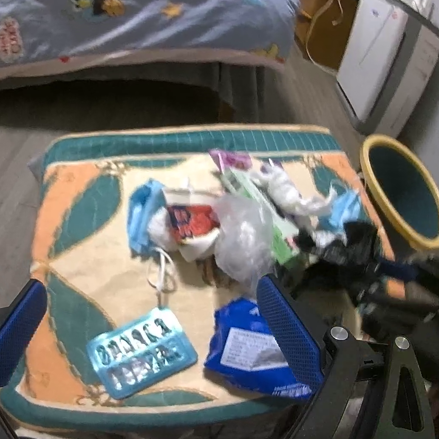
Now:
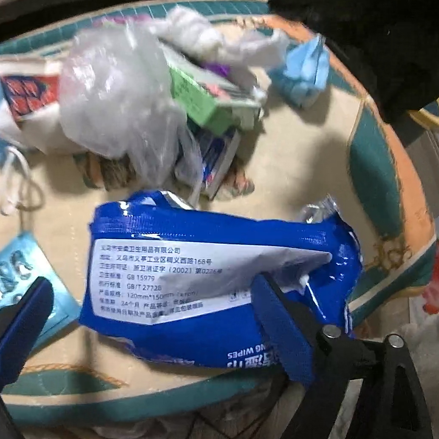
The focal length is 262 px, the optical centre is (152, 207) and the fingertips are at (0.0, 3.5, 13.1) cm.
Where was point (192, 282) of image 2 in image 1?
[271, 354]
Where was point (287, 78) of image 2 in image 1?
[330, 224]
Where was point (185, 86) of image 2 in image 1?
[276, 239]
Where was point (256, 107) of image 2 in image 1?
[311, 254]
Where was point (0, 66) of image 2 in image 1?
[167, 195]
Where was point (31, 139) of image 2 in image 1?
[184, 253]
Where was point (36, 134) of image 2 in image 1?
[190, 253]
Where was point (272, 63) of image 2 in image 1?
[323, 213]
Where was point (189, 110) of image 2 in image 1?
[277, 256]
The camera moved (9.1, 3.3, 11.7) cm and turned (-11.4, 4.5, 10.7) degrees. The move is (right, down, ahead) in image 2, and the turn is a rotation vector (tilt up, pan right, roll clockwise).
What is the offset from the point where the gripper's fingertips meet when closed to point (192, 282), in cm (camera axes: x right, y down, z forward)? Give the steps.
Same point in image 1: (271, 354)
Lens distortion: too large to triangulate
Depth ≈ 10.2 cm
Right of the camera = (x - centre x) · depth / focal length = (192 - 152) · 10.2 / 262 = 1.6 cm
Down from the camera = (y - centre y) · depth / focal length = (282 - 207) · 10.2 / 262 = 2.9 cm
From the fingertips = (right, down, depth) - fingertips = (1.6, 2.9, 10.2) - (0.0, 3.5, 13.1) = (1.6, -0.6, -2.9) cm
Between the fingers? maybe
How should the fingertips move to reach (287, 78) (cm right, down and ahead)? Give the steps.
Same point in image 1: (330, 224)
Lens distortion: too large to triangulate
Depth ≈ 18.0 cm
Right of the camera ≈ 11.4 cm
Down from the camera ≈ -10.9 cm
From the fingertips = (right, down, depth) - fingertips = (11.4, -10.9, 18.0) - (0.0, 3.5, 13.1) = (11.4, -14.4, 4.9) cm
Between the fingers? no
